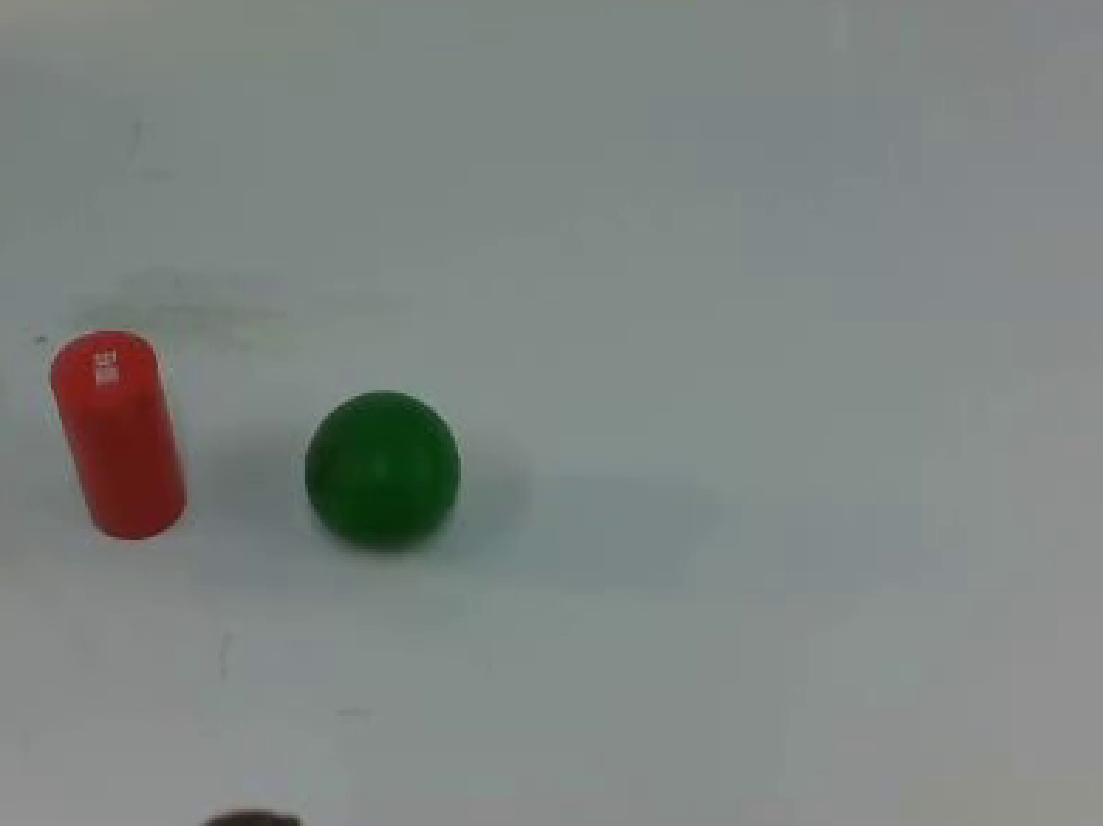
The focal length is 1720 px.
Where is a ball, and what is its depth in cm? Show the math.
Pixel: (383, 468)
Endpoints: (383, 391), (383, 547)
Size in the image = 547 - 391 = 156 px
Actual size ~ 4.3 cm
Depth = focal length * actual size / size in the image = 1720 * 4.3 / 156 = 47.4 cm
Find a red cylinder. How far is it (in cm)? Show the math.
Pixel: (106, 371)
Endpoints: (71, 446), (170, 424)
Size in the image = sqrt((170 - 71)**2 + (446 - 424)**2) = 101 px
Actual size ~ 2.7 cm
Depth = focal length * actual size / size in the image = 1720 * 2.7 / 101 = 46.0 cm
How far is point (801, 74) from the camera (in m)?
0.62
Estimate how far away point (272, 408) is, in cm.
52.3
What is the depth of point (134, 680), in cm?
46.0
